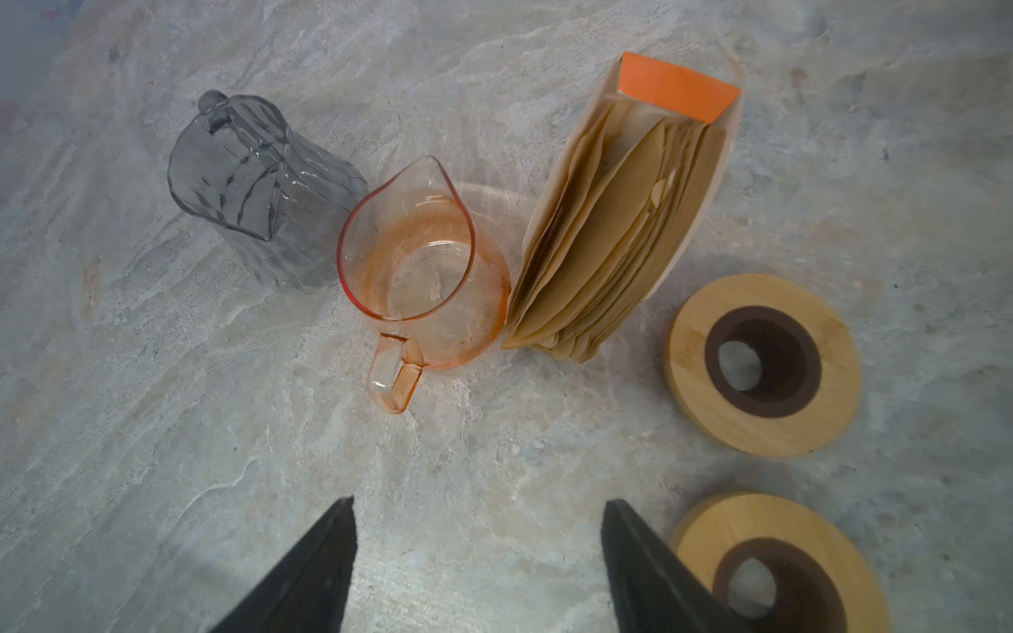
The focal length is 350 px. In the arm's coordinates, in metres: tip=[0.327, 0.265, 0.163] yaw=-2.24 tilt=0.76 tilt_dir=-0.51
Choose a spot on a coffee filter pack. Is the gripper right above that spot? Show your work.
Coffee filter pack: at (618, 229)
Spot straight below the gripper: (509, 463)
Error right in the picture ≈ 0.061 m
Error up in the picture ≈ 0.108 m
Picture right, in the arm's axes = (cos(yaw), sin(yaw)) = (cos(-2.24), sin(-2.24)) = (-0.620, -0.784)
Picture up, in the arm's axes = (-sin(yaw), cos(yaw)) = (0.784, -0.620)
Move = error right × picture right + error up × picture up = 0.061 × (-0.620, -0.784) + 0.108 × (0.784, -0.620) = (0.047, -0.115) m
Target = tip + move = (0.327, 0.265) + (0.047, -0.115) = (0.374, 0.150) m
Distance to move = √(0.047² + (-0.115)²) = 0.124 m
Lined up (within 0.02 m)? 0.124 ≥ 0.02, so no
